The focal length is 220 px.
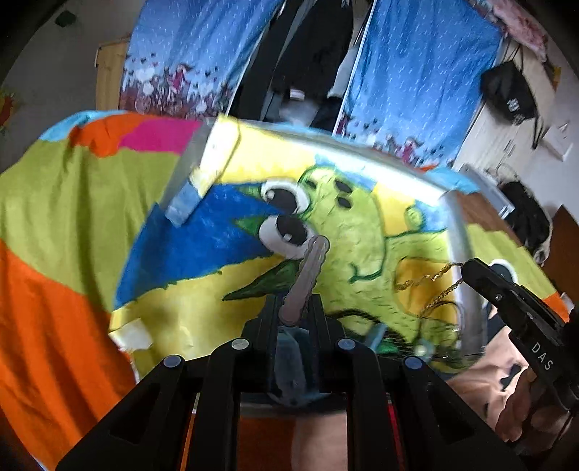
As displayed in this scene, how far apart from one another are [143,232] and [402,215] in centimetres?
26.9

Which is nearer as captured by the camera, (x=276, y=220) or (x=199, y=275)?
(x=199, y=275)

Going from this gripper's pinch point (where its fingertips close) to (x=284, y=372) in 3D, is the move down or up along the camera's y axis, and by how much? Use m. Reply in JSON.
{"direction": "down", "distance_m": 0.041}

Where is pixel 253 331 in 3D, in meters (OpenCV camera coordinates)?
(-0.016, 0.037, 0.088)

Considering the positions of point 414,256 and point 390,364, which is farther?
point 414,256

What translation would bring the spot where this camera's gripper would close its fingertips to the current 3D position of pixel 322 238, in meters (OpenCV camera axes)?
(0.020, -0.038, 0.004)

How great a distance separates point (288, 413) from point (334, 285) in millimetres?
114

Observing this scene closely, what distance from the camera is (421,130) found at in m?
0.77

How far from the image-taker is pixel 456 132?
723 millimetres

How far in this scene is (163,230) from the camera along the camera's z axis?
0.476 feet

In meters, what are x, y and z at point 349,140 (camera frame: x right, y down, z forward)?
(0.244, -0.437, 0.839)

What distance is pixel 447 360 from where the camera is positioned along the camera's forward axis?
17.4 cm

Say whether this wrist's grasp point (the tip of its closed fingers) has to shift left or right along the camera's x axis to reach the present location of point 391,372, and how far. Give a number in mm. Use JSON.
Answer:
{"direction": "right", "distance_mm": 37}

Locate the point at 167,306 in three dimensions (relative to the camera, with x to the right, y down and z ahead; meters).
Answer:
(-0.091, 0.045, 0.140)

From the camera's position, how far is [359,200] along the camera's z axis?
0.24 m

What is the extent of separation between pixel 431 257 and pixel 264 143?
0.24 metres

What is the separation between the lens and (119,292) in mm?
101

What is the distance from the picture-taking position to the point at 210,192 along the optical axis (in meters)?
0.19

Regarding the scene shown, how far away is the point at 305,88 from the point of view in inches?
31.25

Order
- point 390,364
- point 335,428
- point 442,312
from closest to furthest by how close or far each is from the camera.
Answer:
1. point 390,364
2. point 335,428
3. point 442,312

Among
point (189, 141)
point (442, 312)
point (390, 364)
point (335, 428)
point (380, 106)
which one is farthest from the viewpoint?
point (380, 106)

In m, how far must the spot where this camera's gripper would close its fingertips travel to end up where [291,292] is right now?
0.02

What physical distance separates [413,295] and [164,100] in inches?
42.02

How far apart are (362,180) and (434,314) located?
0.595ft

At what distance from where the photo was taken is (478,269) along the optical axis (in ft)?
0.38

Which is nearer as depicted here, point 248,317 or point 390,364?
point 390,364

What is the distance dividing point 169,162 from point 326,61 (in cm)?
85.4
